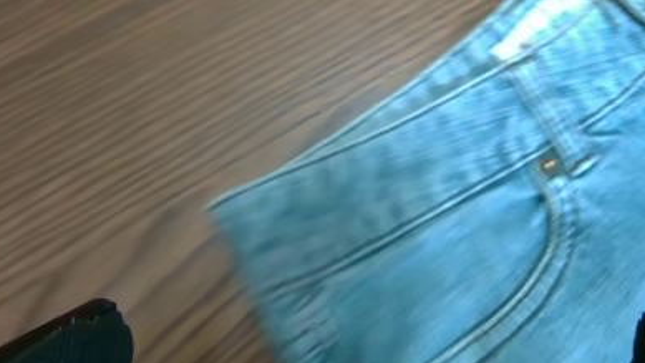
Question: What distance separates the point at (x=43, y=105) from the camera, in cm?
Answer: The camera is 24.0 centimeters from the point at (x=43, y=105).

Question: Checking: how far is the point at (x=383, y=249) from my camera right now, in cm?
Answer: Around 21.6 centimeters.

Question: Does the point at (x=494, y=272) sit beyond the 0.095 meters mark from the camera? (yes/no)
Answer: Yes.

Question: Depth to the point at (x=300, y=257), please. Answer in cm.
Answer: That's 21.9 centimeters.

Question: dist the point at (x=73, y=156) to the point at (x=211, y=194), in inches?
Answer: ~2.4 inches

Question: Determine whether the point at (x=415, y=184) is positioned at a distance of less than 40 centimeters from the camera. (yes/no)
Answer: Yes.

